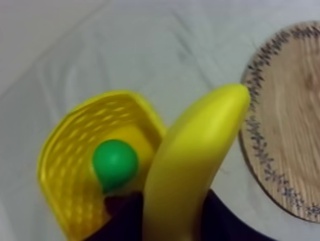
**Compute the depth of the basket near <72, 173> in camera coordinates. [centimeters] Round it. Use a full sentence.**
The z-distance from the camera to the basket near <72, 173> is 34 cm.

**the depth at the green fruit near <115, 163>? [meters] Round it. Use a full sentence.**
The range from the camera to the green fruit near <115, 163> is 0.33 m.

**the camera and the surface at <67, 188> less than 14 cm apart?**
no

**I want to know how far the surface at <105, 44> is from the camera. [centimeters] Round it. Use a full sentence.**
The distance between the lens and the surface at <105, 44> is 44 cm.

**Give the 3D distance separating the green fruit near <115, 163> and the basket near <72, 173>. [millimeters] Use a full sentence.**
distance from the green fruit near <115, 163> to the basket near <72, 173> is roughly 69 mm

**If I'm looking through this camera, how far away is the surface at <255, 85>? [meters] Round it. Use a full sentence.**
The z-distance from the camera to the surface at <255, 85> is 0.35 m.

